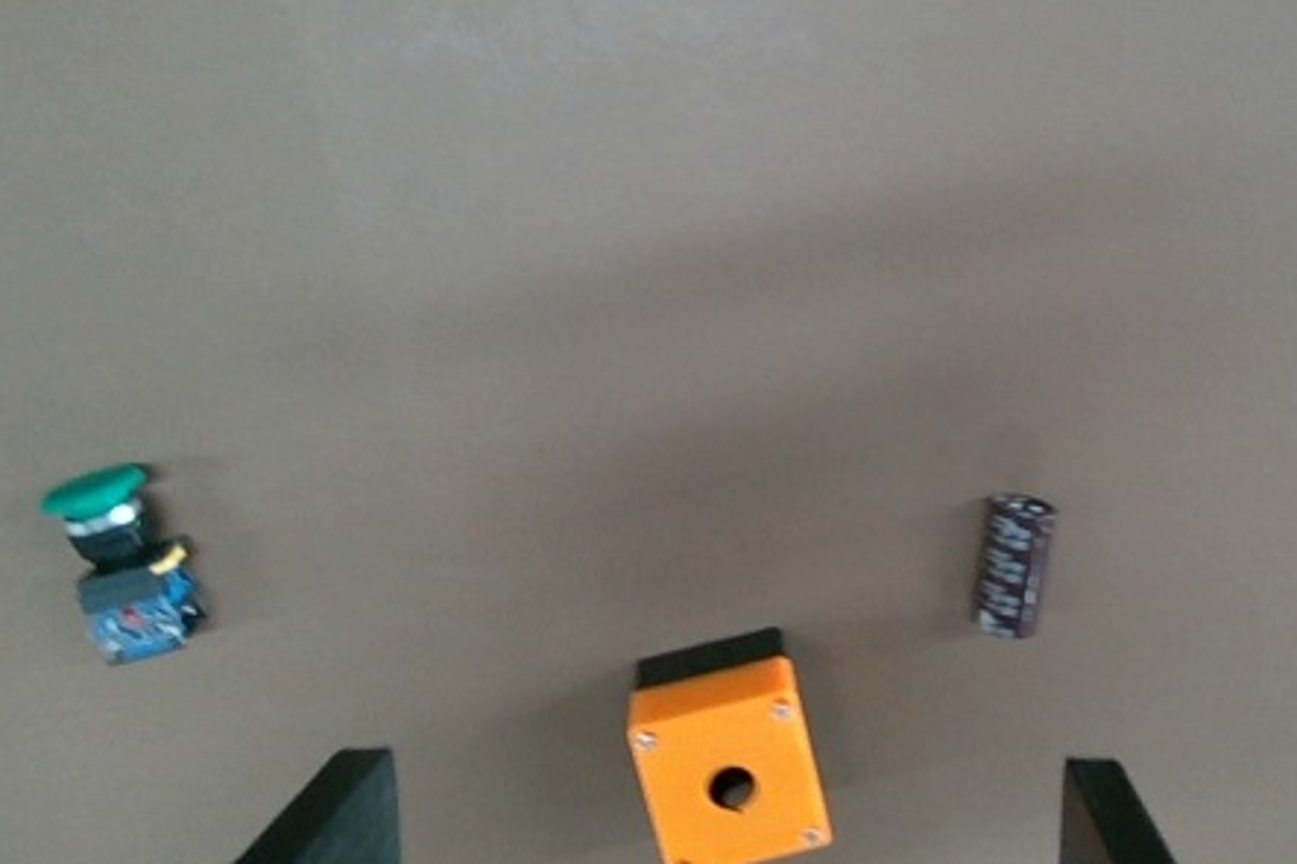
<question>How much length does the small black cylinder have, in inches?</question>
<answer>2.7</answer>
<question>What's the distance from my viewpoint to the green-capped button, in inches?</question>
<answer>18.3</answer>
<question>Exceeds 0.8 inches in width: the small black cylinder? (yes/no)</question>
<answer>yes</answer>
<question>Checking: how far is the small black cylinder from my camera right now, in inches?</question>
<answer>20.6</answer>
